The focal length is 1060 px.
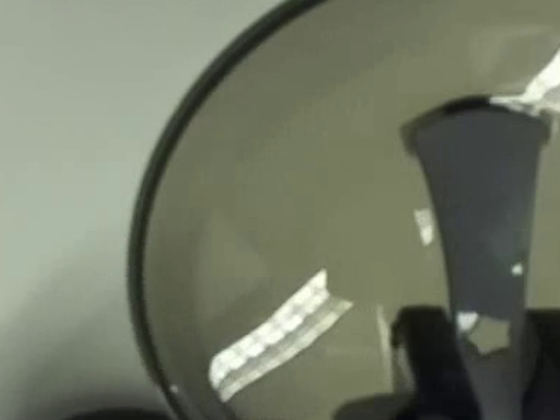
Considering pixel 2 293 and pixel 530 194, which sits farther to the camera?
pixel 2 293

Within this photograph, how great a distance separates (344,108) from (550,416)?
0.06 metres

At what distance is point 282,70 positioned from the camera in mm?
174

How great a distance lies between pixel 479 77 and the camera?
0.17 metres

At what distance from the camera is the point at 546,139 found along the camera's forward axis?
0.574 ft

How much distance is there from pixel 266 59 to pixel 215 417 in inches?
2.63

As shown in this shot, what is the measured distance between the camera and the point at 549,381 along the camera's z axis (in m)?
0.15

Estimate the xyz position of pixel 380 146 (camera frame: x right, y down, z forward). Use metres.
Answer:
(0.017, -0.011, 0.177)

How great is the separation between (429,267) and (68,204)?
8.34 inches

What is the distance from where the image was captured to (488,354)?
0.17 metres

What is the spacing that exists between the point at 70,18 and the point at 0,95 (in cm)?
3.7

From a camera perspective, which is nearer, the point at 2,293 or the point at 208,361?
the point at 208,361

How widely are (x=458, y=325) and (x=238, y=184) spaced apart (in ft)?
0.14

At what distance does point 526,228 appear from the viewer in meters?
0.17

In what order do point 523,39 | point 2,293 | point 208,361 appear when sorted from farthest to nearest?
point 2,293 → point 208,361 → point 523,39

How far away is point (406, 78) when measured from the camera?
0.569ft

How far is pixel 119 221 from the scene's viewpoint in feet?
1.22

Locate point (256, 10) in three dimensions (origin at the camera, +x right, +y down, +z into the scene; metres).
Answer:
(-0.008, -0.063, 0.338)

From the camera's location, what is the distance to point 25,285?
1.257ft

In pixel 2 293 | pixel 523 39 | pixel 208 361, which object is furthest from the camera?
pixel 2 293

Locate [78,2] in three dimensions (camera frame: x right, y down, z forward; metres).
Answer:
(-0.065, -0.067, 0.342)

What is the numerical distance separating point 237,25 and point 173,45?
0.02m
